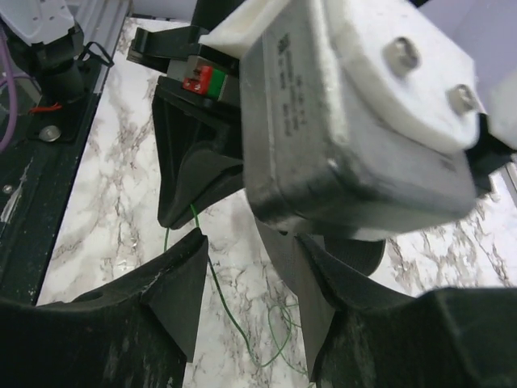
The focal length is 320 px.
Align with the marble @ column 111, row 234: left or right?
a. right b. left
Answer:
b. left
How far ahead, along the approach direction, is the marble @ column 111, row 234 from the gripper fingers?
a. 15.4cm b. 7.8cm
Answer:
a. 15.4cm
